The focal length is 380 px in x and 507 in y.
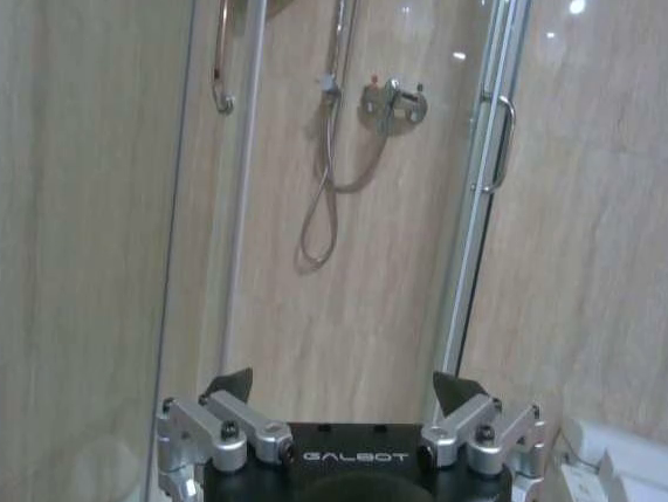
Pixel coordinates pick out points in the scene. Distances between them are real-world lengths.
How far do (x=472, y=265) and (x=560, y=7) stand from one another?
2.401ft

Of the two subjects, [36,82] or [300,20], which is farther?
[300,20]

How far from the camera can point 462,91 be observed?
121.8 centimetres

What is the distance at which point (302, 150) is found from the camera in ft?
4.29

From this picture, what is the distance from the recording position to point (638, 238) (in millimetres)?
1167

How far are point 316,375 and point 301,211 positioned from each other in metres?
0.43

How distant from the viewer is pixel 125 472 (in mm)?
931

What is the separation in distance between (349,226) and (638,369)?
94.9cm

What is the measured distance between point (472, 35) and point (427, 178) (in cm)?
35.3

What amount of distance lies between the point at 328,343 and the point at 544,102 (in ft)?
2.93

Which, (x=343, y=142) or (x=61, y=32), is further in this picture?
(x=343, y=142)

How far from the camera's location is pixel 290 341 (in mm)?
1354

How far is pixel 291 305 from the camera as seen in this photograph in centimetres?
134.6

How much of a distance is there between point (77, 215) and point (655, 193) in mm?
1497

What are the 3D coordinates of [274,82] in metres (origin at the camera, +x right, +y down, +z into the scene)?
(-0.205, -0.431, 1.305)

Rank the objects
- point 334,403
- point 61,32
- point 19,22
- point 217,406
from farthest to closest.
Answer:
point 334,403 → point 61,32 → point 19,22 → point 217,406

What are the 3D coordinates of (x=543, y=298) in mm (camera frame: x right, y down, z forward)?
(660, 114, 1221)

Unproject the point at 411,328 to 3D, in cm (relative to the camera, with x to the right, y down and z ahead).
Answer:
(25.6, 19.3, 128.4)

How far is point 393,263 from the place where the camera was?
128.3cm

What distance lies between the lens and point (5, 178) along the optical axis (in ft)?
1.95

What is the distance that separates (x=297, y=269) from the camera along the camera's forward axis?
1336 millimetres

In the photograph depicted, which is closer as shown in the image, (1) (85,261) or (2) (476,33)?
(1) (85,261)

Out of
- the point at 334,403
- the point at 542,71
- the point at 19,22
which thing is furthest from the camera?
the point at 334,403
